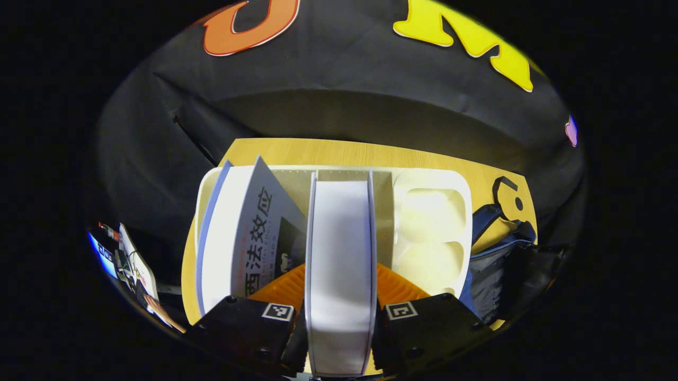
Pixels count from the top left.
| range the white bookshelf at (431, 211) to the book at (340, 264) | 0.13 meters |
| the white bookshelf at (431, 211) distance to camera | 0.17 meters |
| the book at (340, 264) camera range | 0.09 meters |
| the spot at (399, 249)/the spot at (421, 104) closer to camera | The spot at (399, 249) |
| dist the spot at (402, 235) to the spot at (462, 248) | 0.08 meters |
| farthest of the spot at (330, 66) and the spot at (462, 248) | The spot at (330, 66) |
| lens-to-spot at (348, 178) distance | 0.17 meters |
